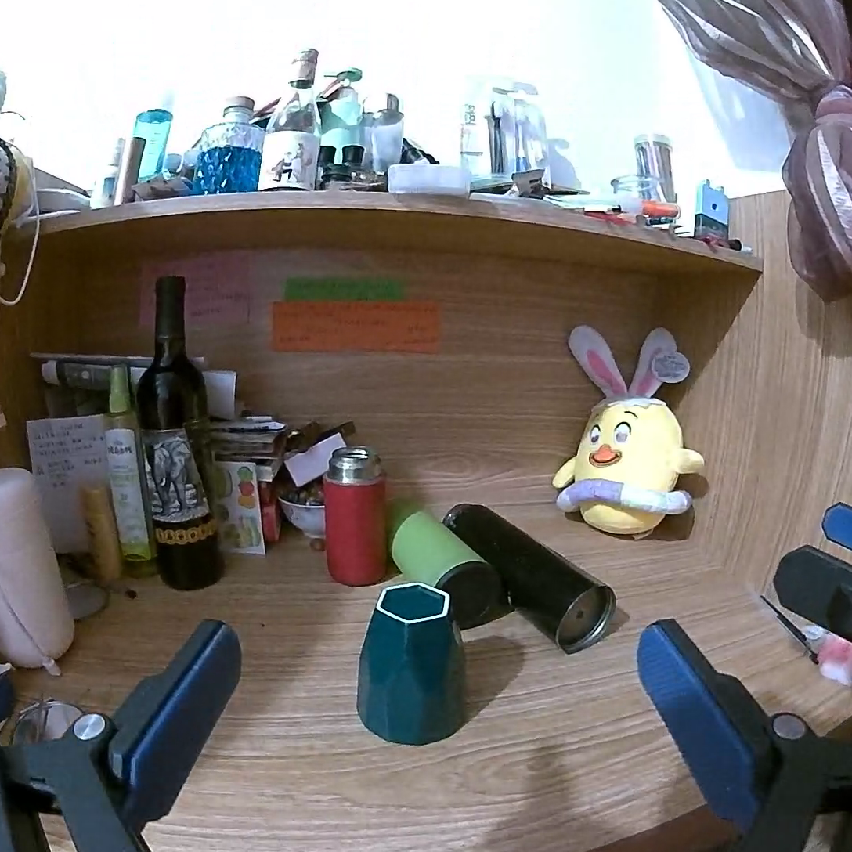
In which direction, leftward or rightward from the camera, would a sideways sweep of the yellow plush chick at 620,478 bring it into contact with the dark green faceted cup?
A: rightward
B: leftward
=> B: leftward
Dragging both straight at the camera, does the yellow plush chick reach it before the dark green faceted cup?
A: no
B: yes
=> A: no
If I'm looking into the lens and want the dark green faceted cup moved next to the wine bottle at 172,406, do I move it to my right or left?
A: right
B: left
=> A: right
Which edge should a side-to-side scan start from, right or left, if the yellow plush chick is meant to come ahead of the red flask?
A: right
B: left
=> A: right
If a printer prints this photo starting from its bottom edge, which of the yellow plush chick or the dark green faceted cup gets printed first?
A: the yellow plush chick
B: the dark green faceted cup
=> B: the dark green faceted cup
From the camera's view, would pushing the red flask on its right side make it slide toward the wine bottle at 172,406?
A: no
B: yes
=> B: yes
